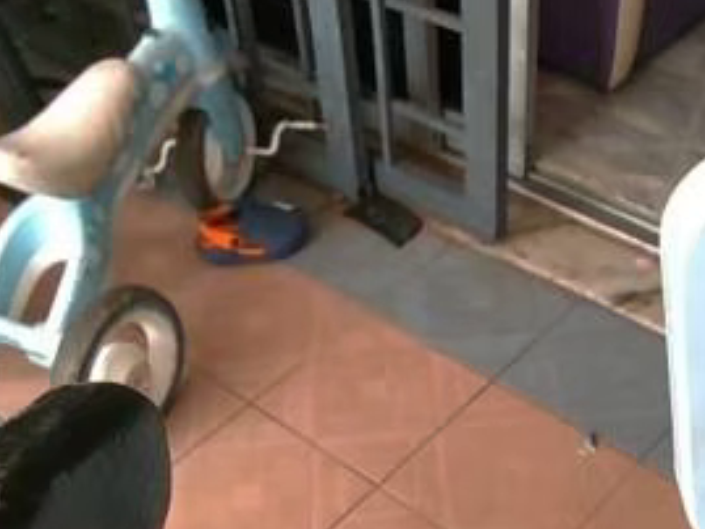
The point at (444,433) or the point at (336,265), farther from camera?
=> The point at (336,265).
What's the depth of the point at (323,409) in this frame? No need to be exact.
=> 119 cm.
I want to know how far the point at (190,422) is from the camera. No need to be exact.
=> 120 cm.
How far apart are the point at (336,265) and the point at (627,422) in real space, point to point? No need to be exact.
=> 43 cm.
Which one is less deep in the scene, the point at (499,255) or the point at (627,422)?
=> The point at (627,422).
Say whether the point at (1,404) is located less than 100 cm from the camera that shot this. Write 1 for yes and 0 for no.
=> 0
